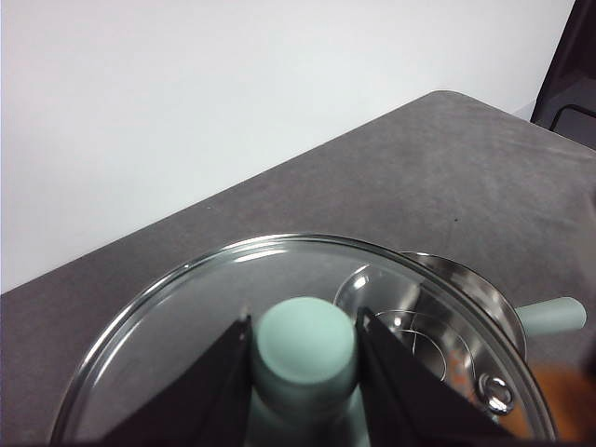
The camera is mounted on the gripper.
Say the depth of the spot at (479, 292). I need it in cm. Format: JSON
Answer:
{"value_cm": 37.5}
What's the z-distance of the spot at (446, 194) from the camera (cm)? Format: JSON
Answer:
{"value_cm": 70.5}
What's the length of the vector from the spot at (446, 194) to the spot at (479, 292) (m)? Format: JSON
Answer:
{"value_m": 0.358}
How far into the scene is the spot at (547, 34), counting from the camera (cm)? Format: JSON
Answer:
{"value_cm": 121.9}
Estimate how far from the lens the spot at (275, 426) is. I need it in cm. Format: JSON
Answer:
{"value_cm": 10.9}
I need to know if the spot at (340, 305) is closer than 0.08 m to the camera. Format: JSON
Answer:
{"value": false}
